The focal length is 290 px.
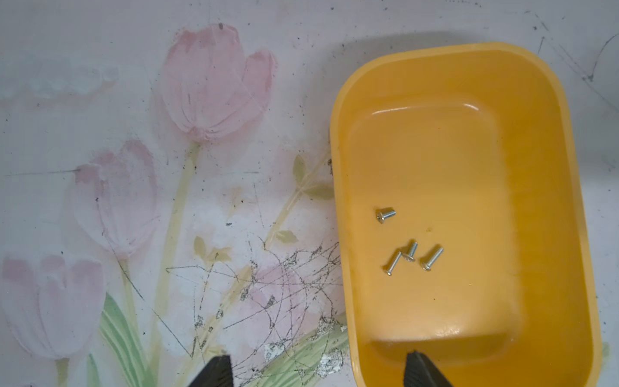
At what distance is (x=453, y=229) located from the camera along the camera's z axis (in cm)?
25.2

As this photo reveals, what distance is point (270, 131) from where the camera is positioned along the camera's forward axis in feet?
0.908

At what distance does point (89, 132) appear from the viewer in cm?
29.1

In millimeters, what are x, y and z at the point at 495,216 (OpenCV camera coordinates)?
(164, 20, 250)

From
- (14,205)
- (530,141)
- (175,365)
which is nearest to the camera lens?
(530,141)

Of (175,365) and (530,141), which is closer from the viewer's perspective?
(530,141)

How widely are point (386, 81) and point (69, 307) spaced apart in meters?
0.341

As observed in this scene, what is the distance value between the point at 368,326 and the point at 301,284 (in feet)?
0.222

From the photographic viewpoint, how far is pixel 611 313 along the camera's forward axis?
23.8 centimetres

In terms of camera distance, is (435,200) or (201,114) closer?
(435,200)

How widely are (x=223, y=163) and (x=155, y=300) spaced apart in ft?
0.440

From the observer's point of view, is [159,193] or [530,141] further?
[159,193]

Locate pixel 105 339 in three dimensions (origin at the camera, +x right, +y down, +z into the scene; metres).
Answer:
(-0.188, 0.127, 0.270)

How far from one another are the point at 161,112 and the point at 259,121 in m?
0.094

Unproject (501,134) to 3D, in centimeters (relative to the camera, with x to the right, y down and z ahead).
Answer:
(16.9, -4.8, 25.3)

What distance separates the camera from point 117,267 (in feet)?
0.904

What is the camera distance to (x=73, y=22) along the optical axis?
0.303m

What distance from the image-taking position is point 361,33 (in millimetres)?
279

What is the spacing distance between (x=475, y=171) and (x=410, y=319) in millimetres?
134

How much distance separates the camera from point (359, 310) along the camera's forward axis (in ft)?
0.813

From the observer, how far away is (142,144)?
0.285 m

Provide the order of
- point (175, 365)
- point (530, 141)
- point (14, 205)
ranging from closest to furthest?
point (530, 141)
point (175, 365)
point (14, 205)

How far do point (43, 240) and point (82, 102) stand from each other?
129mm
